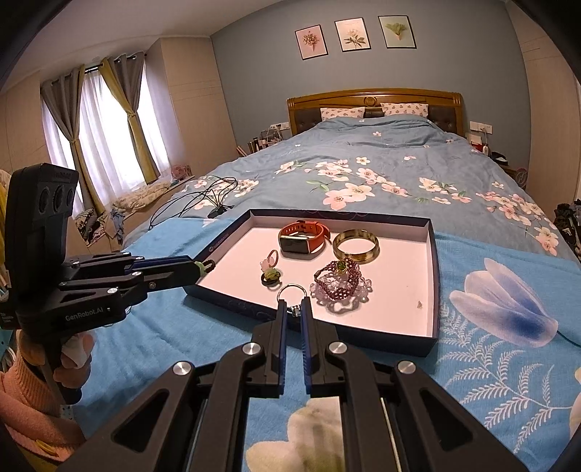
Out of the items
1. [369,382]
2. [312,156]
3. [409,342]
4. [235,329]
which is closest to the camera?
[369,382]

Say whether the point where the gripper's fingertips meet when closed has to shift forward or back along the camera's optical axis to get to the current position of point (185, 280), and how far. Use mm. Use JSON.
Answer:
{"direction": "forward", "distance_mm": 23}

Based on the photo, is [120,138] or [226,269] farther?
[120,138]

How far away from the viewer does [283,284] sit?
0.264 m

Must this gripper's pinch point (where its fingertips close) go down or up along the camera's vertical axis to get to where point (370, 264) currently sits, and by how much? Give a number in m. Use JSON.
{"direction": "up", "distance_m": 0.021}

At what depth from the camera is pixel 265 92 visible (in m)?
2.138

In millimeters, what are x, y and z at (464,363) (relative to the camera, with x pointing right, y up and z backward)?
(150, -98, -131)

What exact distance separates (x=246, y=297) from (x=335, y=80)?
237.9cm

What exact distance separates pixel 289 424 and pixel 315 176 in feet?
2.126

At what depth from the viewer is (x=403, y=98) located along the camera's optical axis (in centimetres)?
148.4

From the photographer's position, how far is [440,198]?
0.546m

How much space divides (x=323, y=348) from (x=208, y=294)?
0.637 ft

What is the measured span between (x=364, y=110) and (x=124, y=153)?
256.4 centimetres

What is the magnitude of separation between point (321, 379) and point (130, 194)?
8.359 ft

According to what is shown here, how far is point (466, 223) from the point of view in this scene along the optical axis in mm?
412

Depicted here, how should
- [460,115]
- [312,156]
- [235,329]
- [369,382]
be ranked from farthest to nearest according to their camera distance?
1. [460,115]
2. [312,156]
3. [235,329]
4. [369,382]

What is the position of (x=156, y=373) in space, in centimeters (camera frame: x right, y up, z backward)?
(-14.5, -13.1, -18.0)

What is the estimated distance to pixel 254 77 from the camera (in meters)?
2.055

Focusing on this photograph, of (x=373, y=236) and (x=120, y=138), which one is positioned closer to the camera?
(x=373, y=236)

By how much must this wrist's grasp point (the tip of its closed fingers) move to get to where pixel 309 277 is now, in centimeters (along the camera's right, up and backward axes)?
(2.0, 0.6, -13.6)

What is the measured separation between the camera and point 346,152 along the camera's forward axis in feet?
3.035

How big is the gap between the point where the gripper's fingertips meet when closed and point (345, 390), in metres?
0.066

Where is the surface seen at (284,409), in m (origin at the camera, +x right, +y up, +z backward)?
(-0.006, -0.125, -0.145)

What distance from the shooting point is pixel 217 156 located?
2.584m

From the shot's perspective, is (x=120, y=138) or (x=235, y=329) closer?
(x=235, y=329)

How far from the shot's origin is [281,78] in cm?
195.4

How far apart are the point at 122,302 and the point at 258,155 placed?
4.822ft
